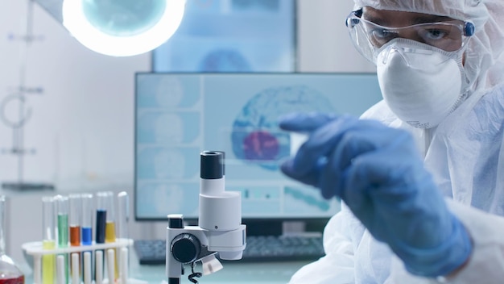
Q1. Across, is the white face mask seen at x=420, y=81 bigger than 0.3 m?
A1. No.

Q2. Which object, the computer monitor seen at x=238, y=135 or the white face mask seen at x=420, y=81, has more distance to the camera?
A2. That's the computer monitor.

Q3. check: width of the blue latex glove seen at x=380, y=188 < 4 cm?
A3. No.

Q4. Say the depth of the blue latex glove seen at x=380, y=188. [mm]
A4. That's 1033 mm.

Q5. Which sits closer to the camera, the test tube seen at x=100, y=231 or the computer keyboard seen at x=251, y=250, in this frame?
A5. The test tube is in front.

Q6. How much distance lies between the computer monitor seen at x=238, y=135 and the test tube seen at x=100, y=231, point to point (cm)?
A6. ~44 cm

